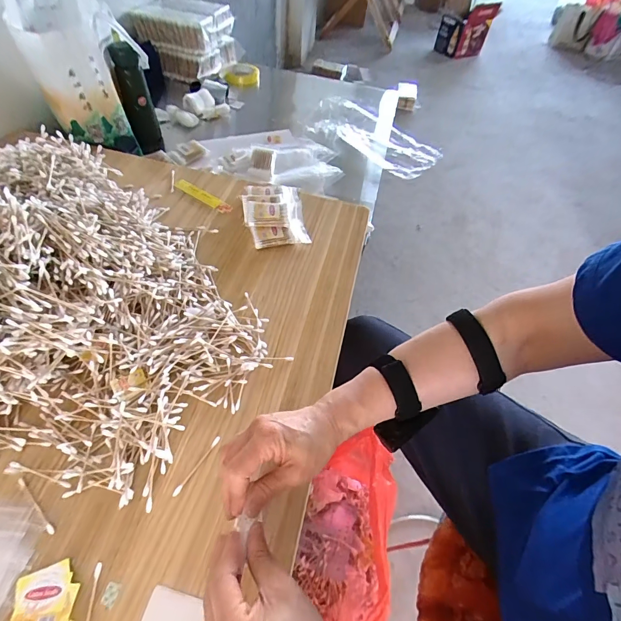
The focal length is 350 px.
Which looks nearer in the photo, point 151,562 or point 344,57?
point 151,562

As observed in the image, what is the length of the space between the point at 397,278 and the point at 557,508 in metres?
1.113

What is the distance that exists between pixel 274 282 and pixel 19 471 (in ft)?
1.346

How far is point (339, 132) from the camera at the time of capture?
1.053m

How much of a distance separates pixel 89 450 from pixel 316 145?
92.1cm

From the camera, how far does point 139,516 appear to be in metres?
0.384

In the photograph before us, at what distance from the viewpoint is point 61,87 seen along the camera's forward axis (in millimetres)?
693

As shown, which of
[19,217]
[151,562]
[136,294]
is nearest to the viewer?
[151,562]

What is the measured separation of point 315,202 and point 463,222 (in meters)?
1.137

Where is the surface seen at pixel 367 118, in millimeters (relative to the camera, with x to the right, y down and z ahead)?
(174, -585, 1081)

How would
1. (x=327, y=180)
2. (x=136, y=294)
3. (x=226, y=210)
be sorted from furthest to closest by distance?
1. (x=327, y=180)
2. (x=226, y=210)
3. (x=136, y=294)

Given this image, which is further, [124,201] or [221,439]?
[124,201]

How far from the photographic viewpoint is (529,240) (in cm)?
157.9

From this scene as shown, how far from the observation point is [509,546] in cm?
38.4

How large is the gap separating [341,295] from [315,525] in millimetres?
519

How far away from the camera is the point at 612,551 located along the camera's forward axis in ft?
0.744

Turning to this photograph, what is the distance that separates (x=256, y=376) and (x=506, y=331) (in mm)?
311

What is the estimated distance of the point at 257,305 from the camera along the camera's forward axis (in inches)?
22.50

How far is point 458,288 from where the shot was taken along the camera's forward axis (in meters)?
1.421

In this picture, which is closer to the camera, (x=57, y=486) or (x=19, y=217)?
(x=57, y=486)

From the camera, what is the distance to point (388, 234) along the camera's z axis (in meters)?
1.511

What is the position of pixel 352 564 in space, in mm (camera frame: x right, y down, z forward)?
(88, 532, 742)

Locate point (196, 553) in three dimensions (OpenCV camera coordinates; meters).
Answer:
(-0.119, 0.255, 0.371)
